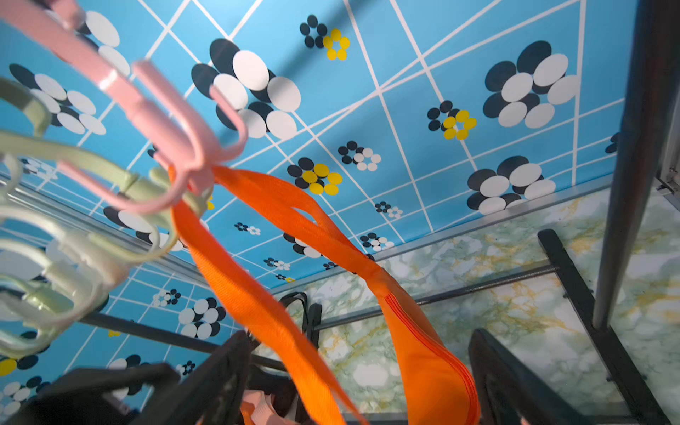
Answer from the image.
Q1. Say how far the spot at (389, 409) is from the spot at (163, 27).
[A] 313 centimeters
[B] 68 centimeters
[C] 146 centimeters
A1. B

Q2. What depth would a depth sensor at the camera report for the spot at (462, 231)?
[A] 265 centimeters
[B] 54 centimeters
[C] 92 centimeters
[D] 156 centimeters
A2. B

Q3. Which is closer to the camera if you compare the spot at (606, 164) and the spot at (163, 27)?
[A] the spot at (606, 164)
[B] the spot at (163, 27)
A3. B

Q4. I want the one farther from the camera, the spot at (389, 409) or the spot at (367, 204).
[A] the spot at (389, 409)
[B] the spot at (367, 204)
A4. B

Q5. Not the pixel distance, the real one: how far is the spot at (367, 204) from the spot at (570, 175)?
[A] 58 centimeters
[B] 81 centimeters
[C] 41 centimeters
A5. C

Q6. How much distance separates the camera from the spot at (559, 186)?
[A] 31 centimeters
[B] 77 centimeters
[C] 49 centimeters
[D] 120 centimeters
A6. C

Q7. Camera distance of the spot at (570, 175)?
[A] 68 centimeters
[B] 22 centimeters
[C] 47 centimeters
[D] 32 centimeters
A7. C

